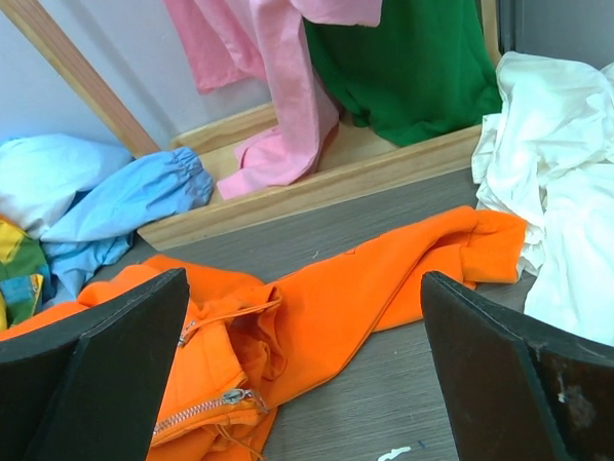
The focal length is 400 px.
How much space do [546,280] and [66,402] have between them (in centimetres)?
40.0

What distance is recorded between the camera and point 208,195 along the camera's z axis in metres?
0.67

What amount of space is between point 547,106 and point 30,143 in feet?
2.52

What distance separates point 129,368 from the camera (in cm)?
10.3

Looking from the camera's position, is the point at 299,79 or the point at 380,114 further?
the point at 380,114

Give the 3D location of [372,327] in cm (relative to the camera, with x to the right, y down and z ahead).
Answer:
(6.6, 9.7, 40.7)

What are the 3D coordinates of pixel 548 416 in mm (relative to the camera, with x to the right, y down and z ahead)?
(43, 33, 71)

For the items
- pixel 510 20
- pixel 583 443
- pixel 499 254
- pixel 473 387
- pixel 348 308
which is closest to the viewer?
pixel 583 443

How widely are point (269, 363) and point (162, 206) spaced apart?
321 mm

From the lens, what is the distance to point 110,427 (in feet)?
0.30

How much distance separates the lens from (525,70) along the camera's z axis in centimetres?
45.4

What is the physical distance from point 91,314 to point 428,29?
16.99 inches

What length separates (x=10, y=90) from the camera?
2.187ft

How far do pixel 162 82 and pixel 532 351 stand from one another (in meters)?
0.72

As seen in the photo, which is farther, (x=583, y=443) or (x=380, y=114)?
(x=380, y=114)

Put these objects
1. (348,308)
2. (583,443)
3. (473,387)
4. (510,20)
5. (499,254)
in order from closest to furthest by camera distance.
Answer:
1. (583,443)
2. (473,387)
3. (499,254)
4. (348,308)
5. (510,20)

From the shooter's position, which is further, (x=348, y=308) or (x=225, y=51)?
(x=225, y=51)

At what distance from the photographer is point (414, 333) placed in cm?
40.9

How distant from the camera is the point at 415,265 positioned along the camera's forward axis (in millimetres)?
403

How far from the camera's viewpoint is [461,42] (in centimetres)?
43.1

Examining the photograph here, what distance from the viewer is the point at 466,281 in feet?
1.31

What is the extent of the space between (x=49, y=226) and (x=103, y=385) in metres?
0.67

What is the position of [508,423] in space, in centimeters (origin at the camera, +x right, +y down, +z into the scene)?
(4.3, 4.1, 8.5)
